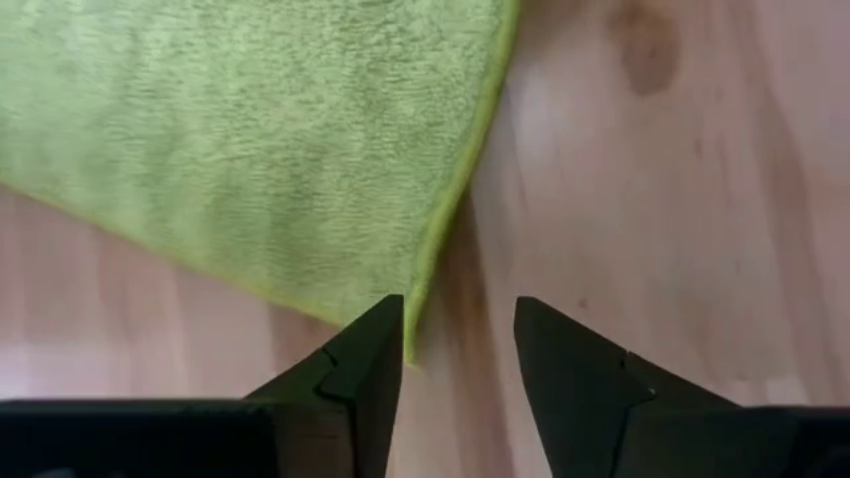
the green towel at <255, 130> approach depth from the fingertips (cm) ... 7.5
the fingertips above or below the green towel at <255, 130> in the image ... below
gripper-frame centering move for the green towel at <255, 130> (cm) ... left by 7.8; up by 3.9
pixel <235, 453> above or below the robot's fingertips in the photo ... below
